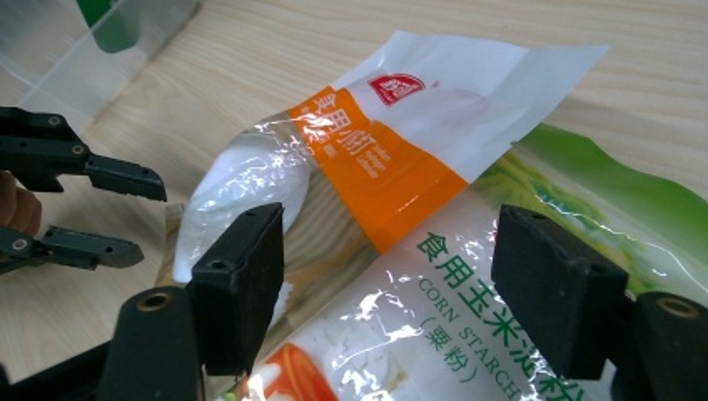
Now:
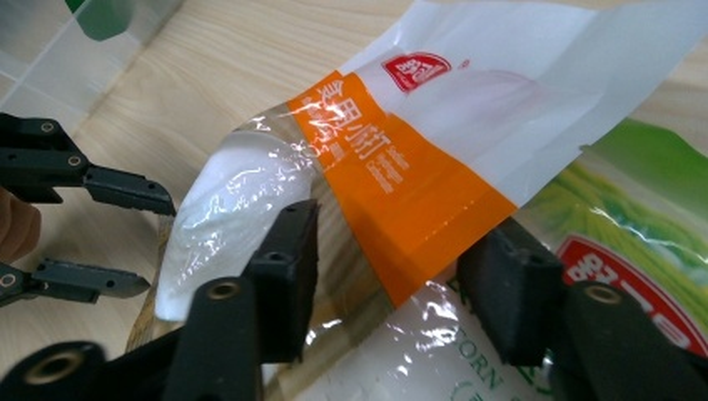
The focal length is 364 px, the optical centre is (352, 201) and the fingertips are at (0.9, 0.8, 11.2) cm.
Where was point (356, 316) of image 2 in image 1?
[349, 265]
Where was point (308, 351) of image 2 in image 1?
[308, 295]
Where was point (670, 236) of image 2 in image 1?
[578, 209]
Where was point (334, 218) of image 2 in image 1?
[330, 198]
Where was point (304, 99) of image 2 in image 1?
[303, 108]
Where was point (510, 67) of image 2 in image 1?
[469, 87]
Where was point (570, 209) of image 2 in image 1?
[510, 191]
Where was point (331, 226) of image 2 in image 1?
[328, 204]
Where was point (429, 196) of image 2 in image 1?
[406, 179]
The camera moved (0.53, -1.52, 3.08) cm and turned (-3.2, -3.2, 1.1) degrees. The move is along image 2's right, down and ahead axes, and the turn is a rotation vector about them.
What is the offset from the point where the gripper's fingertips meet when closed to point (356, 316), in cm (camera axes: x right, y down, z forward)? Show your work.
Same point in image 1: (349, 265)
Lens distortion: small
With the camera's turn undone = (349, 265) rotated by (3.2, 3.2, -1.1) degrees = (370, 244)
Disparity in y = 244 - 316 = -72 px
Pixels from centre = 244 - 201 = 43 px
Depth = (focal length * move down - pixels from centre * move ahead) / disparity = (364 * (-1.52) - 43 * 3.08) / (-72) = (-553.28 - 132.44) / (-72) = -685.72 / (-72) = 9.5 cm
Right of the camera = (x - centre x) * depth / focal length = (356 - 352) * 9.5 / 364 = 0.1 cm
Down from the camera = (y - centre y) * depth / focal length = (316 - 201) * 9.5 / 364 = 3.0 cm
From the fingertips = (right, down, depth) - fingertips = (0.1, 3.0, 9.5) - (0.9, 0.8, 11.2) = (-0.8, 2.2, -1.7) cm
Would the fingertips close on that exact spot? maybe
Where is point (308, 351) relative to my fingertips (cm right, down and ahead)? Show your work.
Same point in image 1: (308, 295)
Lens distortion: small
With the camera's turn undone = (308, 295) rotated by (3.2, 3.2, -1.1) degrees = (331, 274)
Disparity in y = 274 - 351 = -77 px
Pixels from centre = 274 - 201 = 73 px
Depth = (focal length * move down - pixels from centre * move ahead) / disparity = (364 * (-1.52) - 73 * 3.08) / (-77) = (-553.28 - 224.84) / (-77) = -778.12 / (-77) = 10.1 cm
Right of the camera = (x - centre x) * depth / focal length = (308 - 352) * 10.1 / 364 = -1.2 cm
Down from the camera = (y - centre y) * depth / focal length = (351 - 201) * 10.1 / 364 = 4.2 cm
From the fingertips = (right, down, depth) - fingertips = (-1.2, 4.2, 10.1) - (0.9, 0.8, 11.2) = (-2.1, 3.4, -1.1) cm
Would the fingertips close on that exact spot? no
